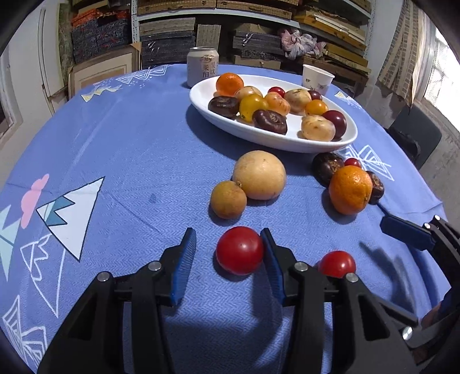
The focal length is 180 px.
Edge to edge, how wide is the glossy round red tomato, in centimeters?
2.9 cm

How far does the camera sit from the pale tan round fruit, in centimeters?
13.4 cm

Estimate, in the real 3D scene, the distance from the desk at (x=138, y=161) to the glossy round red tomato at (x=239, y=249). Measure in centimeters.
14.4 cm

